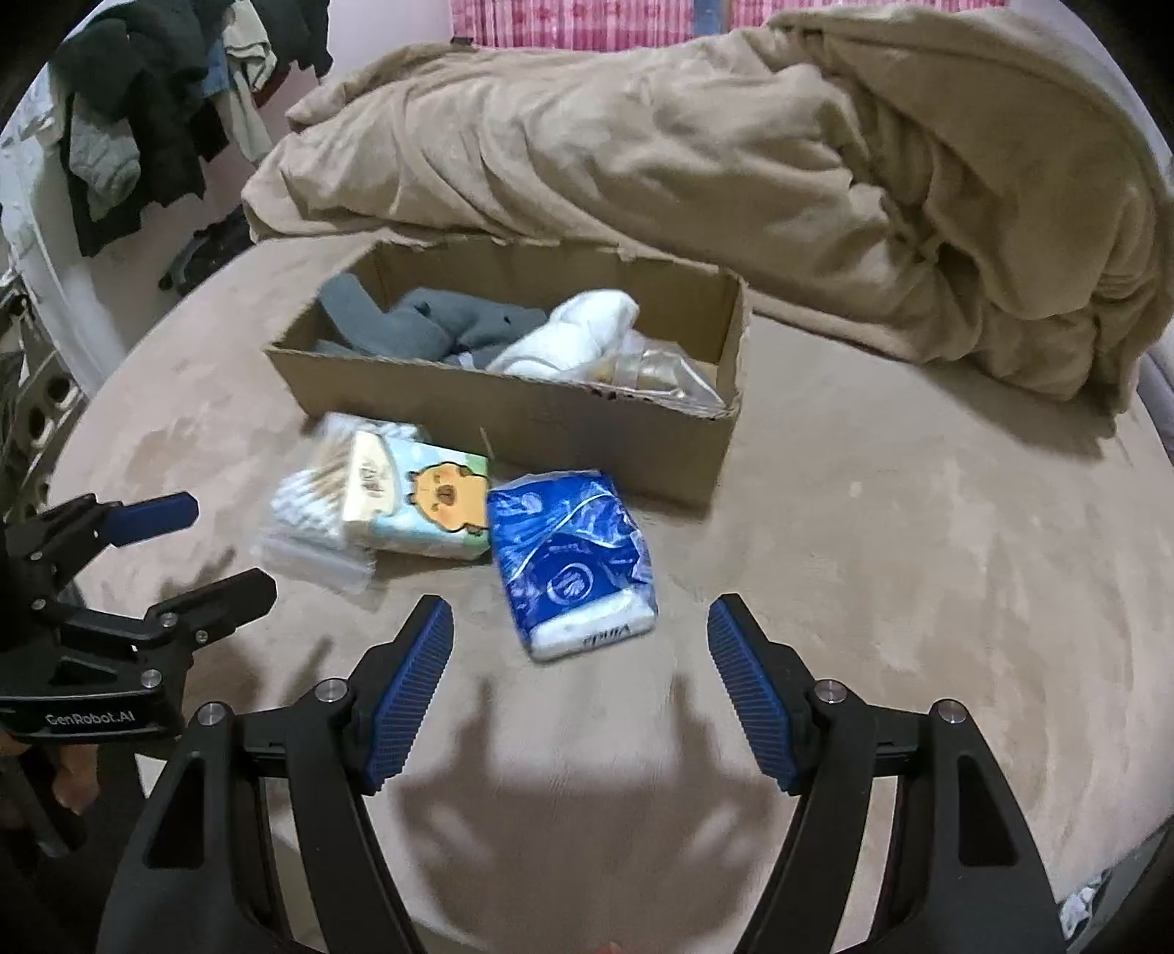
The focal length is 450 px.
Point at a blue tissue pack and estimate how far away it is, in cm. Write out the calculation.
Position in the image: (573, 566)
Endpoints: (544, 474), (600, 646)
Apparent size = √((600 - 544)² + (646 - 474)²) = 181 px
Real size ≈ 7.7 cm
Distance = focal length × real size / apparent size = 450 × 7.7 / 181 = 19.1 cm
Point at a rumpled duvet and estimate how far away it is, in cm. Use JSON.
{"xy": [734, 147], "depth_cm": 24.7}
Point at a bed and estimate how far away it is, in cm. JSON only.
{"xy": [918, 529], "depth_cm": 20.9}
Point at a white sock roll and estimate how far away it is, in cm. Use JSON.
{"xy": [580, 331], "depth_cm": 22.3}
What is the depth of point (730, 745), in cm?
15.3
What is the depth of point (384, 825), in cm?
13.4
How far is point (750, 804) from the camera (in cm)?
13.8
